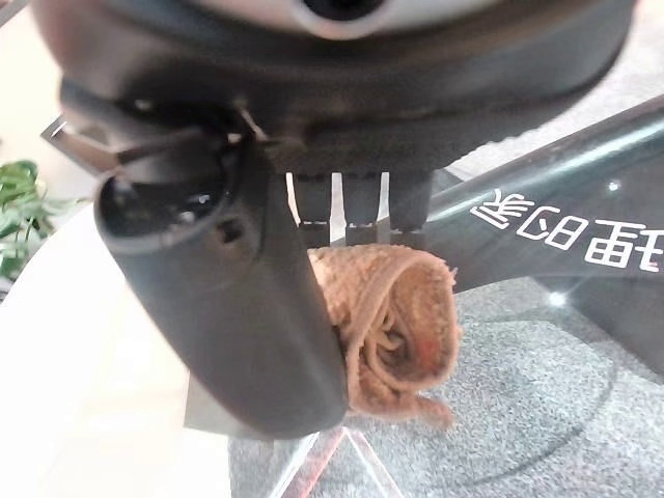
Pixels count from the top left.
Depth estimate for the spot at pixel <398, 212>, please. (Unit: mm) 111 millimetres
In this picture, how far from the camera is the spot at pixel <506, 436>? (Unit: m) 0.396 metres
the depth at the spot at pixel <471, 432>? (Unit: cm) 41.8 centimetres
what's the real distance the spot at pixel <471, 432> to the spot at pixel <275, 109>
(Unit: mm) 490 millimetres
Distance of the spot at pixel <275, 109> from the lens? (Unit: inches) 2.0 inches
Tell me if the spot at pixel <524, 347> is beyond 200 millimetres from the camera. yep
